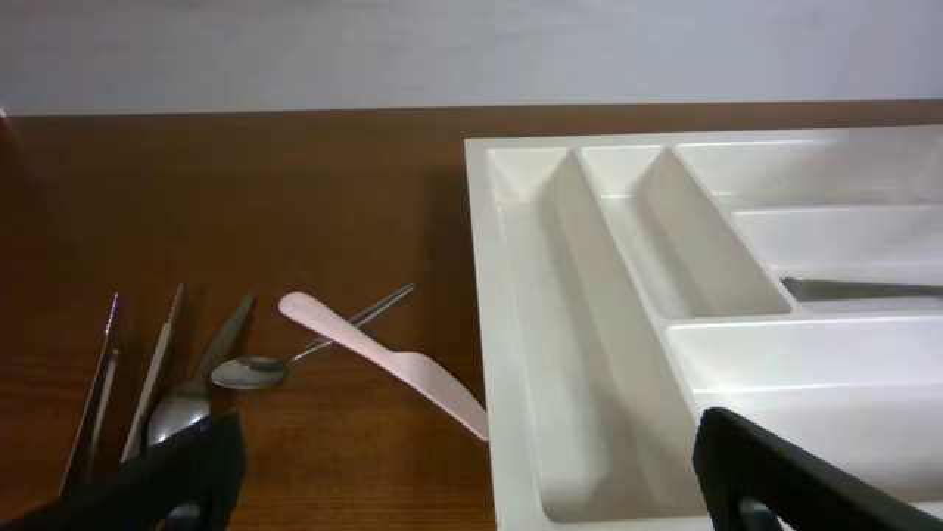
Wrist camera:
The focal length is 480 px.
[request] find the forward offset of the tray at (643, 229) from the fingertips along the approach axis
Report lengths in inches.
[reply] 12 in
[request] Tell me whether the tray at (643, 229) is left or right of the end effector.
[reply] right
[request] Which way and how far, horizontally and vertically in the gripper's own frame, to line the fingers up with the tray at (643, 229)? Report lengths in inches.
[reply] 6 in right, 3 in down
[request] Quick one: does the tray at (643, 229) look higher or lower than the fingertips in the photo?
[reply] higher
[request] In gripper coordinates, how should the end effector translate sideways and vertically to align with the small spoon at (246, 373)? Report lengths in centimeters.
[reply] 13 cm left, 11 cm down
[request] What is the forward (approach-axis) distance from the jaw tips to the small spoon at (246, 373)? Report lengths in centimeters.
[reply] 15 cm
